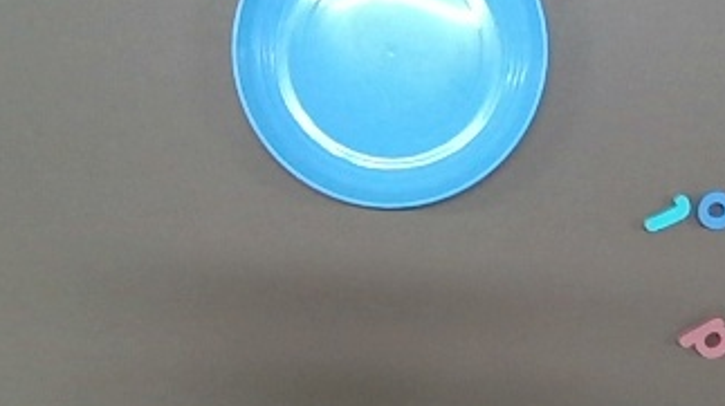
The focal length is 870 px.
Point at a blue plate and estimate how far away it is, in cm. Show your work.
Position in the image: (391, 32)
Edges: (234, 50), (546, 50)
Size in the image = 546 - 234 = 312 px
Actual size ≈ 19.7 cm
Distance from the camera = focal length · actual size / size in the image = 870 · 19.7 / 312 = 54.9 cm
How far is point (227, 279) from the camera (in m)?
0.58
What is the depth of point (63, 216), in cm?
57.4
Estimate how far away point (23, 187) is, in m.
0.57
